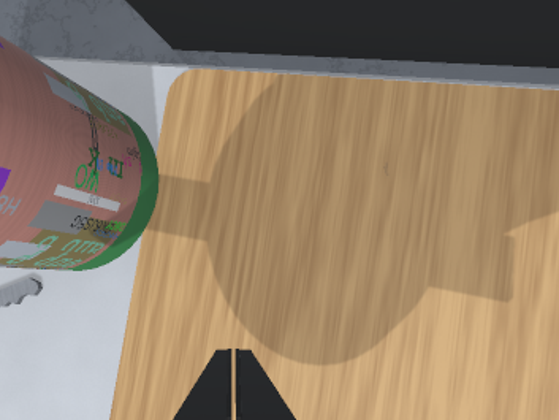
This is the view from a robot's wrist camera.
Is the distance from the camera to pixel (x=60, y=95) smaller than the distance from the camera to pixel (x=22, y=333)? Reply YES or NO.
YES
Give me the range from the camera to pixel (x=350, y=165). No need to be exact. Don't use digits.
one hundred ninety-seven millimetres
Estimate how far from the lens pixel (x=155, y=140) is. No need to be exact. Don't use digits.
two hundred seventeen millimetres
